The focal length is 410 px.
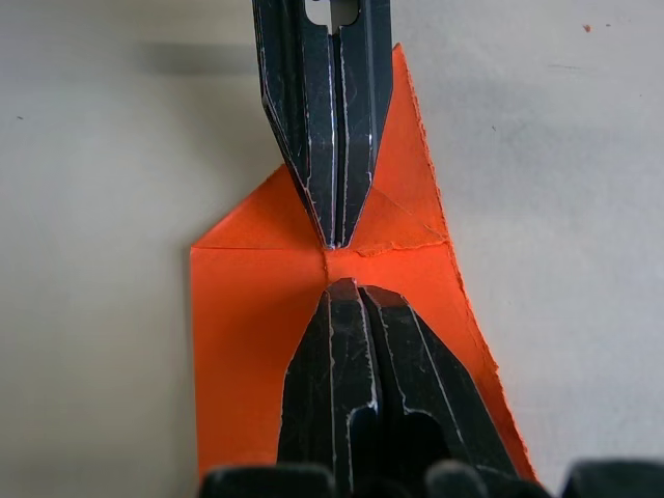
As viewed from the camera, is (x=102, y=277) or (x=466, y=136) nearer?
(x=102, y=277)

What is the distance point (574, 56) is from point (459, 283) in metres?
0.115

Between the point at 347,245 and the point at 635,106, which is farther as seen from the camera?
the point at 635,106

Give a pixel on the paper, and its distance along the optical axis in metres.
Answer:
(249, 311), 0.101 metres

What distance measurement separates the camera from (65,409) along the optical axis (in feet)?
0.290

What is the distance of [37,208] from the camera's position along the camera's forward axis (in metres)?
0.106

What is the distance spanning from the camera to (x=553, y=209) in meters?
0.127

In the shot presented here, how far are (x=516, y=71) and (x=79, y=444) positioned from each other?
0.176 metres

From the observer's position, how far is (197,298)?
102 millimetres

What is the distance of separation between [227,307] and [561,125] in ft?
0.423

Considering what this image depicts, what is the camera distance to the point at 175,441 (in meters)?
0.089

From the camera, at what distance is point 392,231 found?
0.371 ft

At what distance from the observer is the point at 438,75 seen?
0.143m

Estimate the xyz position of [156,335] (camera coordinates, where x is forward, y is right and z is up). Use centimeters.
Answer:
(9.7, -4.2, -2.2)

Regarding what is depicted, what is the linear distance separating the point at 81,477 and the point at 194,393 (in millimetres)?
27

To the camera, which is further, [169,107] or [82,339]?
[169,107]

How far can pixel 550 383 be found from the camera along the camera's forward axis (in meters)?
0.104

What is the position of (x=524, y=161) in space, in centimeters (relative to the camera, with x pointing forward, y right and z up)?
(13.3, 6.4, 2.8)
